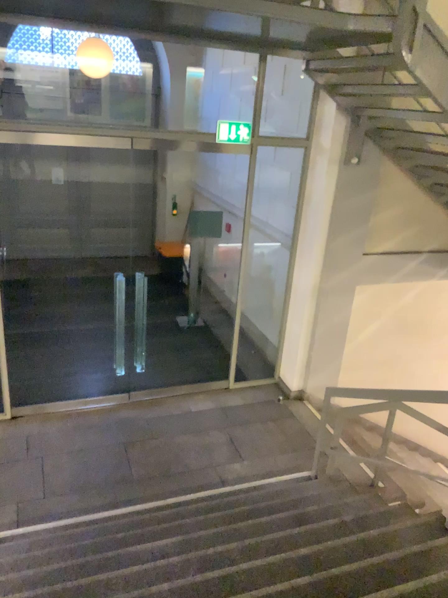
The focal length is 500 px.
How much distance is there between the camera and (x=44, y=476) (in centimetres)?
448

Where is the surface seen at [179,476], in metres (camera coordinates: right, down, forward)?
(-0.40, 1.68, 4.55)

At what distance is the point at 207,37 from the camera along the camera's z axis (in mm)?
4035

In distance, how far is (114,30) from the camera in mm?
3832

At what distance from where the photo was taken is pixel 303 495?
12.6 ft

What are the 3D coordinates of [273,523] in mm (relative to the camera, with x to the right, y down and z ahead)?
(326, 1509, 3270)

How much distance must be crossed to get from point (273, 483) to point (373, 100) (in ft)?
11.3

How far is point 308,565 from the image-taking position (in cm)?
262

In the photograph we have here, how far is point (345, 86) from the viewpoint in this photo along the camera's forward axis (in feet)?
14.4

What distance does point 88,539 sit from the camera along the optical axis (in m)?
3.33

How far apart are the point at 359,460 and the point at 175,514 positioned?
76.7 inches

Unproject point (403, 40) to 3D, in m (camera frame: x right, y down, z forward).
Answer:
(1.16, -1.62, 3.21)

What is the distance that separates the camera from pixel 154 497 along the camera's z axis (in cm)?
417

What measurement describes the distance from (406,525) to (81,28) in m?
4.12

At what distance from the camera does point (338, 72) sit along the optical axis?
4203mm
